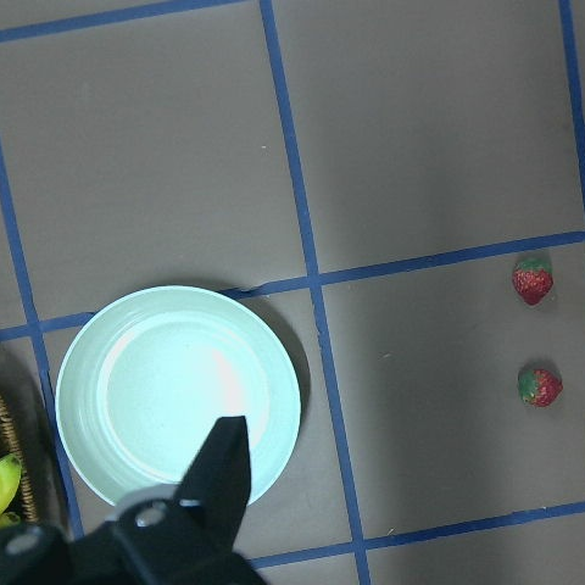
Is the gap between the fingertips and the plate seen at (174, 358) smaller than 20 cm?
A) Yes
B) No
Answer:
B)
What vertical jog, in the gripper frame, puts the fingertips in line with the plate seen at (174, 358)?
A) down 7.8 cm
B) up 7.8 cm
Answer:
A)
